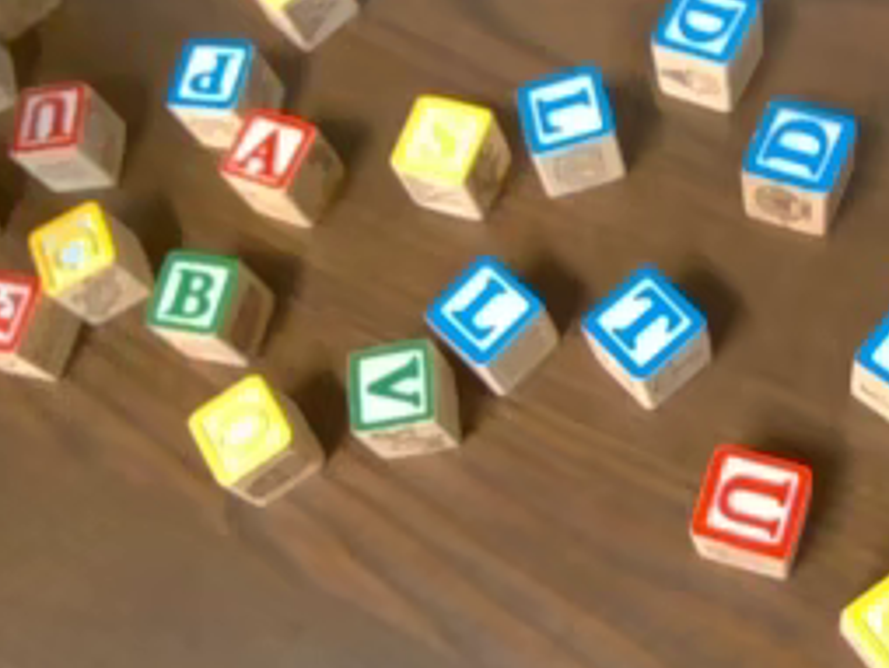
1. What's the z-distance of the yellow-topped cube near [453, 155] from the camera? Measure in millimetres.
400
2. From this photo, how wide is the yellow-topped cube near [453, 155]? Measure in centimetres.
4
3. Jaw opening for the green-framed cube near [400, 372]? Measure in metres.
0.03
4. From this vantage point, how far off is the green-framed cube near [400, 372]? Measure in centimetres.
38
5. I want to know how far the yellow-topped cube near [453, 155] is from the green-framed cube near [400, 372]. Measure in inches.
3
